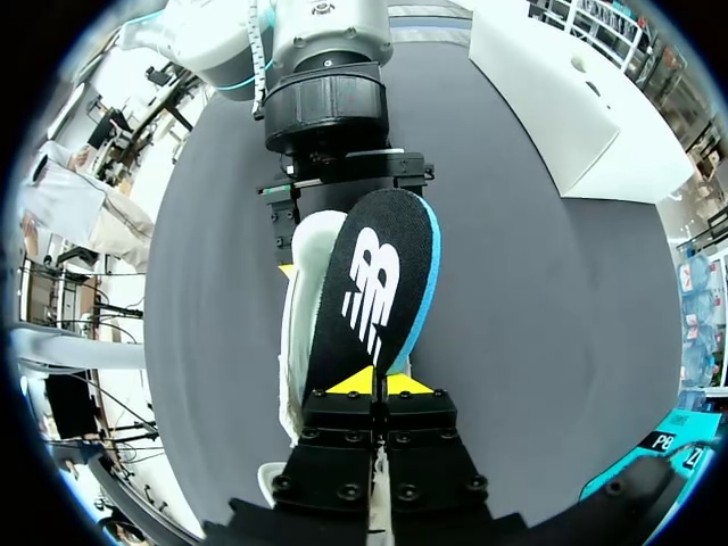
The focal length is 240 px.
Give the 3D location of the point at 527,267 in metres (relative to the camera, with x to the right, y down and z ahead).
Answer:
(0.150, -0.012, 0.214)

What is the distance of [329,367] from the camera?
4.58 inches

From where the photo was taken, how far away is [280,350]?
0.22m

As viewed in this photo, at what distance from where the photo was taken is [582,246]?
0.687 ft

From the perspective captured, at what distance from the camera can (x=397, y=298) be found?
0.09m

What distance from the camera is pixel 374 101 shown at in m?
0.09

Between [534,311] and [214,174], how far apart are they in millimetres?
490

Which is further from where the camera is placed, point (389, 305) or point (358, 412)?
point (389, 305)

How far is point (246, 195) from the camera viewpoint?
10.84 inches

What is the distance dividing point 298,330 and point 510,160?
0.30 metres

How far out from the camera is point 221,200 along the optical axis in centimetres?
28.1

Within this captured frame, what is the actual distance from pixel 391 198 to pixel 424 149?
0.698ft

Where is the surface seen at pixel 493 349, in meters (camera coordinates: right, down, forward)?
(0.106, 0.066, 0.202)

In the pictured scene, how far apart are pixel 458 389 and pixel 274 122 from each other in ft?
0.79

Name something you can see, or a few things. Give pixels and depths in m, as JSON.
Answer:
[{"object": "insole", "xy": [375, 286], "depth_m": 0.098}]

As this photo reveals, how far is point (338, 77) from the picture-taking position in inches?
3.02

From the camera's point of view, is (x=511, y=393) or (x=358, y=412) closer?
(x=358, y=412)

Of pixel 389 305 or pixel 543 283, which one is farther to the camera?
pixel 543 283
